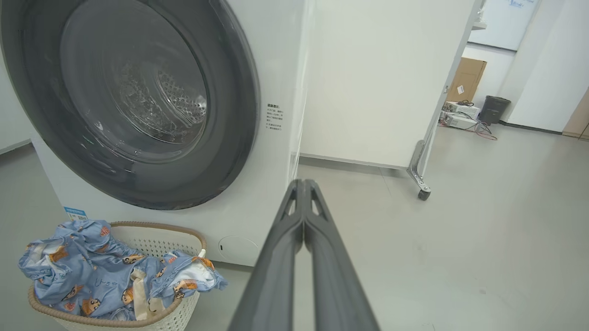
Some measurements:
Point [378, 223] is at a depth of 0.86 m.
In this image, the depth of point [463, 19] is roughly 0.83 m.
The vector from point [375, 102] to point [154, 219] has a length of 0.94 m.
